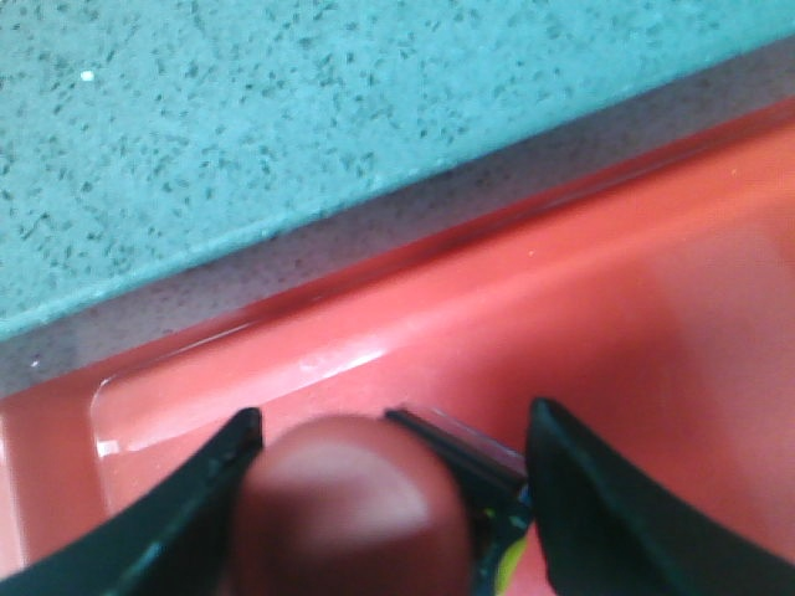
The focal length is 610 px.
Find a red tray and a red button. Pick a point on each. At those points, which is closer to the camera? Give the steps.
Red tray: at (621, 286), depth ≈ 20.3 cm
Red button: at (354, 503), depth ≈ 9.2 cm
Depths: 9.2 < 20.3
Answer: red button
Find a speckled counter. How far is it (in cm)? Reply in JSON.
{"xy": [250, 124], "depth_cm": 13.2}
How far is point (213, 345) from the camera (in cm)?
21.8
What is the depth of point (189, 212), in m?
0.13
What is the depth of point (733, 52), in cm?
12.1
